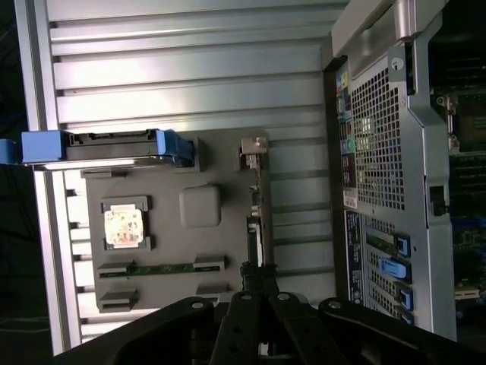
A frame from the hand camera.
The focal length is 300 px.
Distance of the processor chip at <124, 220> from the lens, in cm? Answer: Around 34.1 cm.
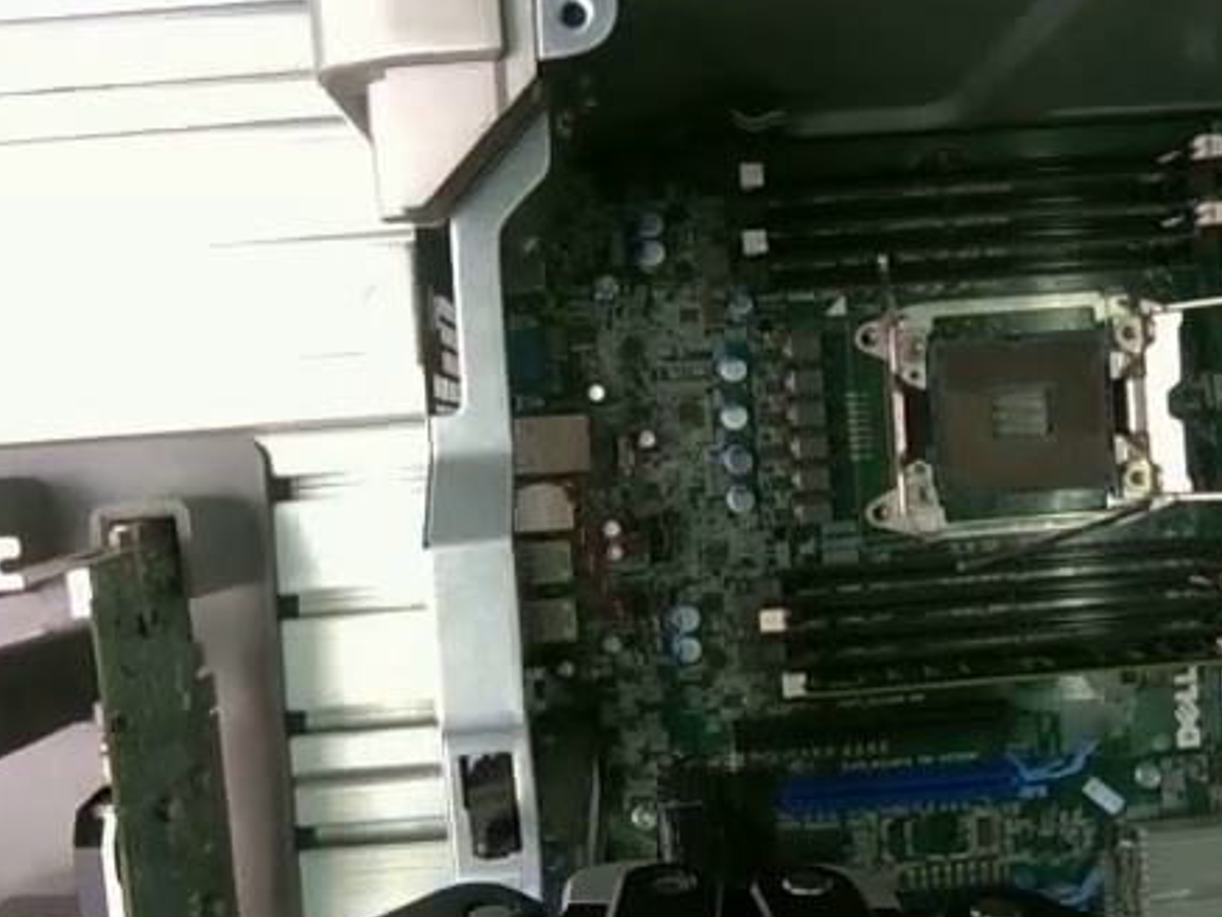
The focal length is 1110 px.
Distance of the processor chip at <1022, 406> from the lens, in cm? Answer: Around 35.2 cm.
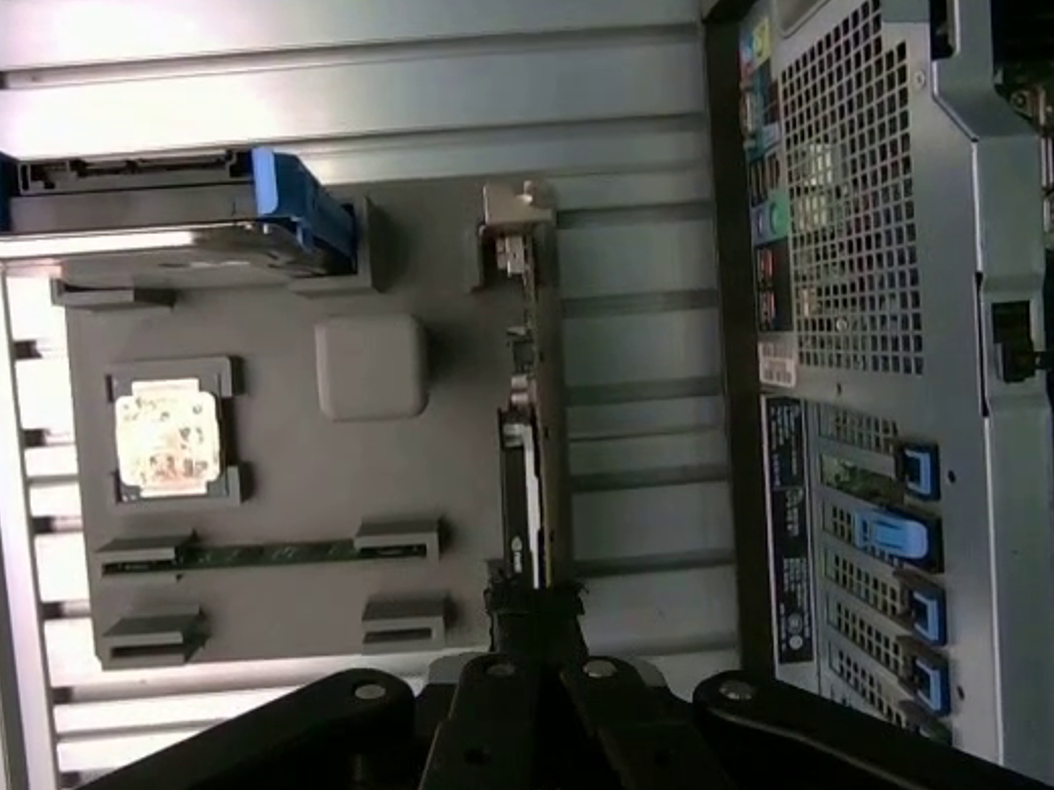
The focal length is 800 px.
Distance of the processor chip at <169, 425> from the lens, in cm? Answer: Around 33.9 cm.
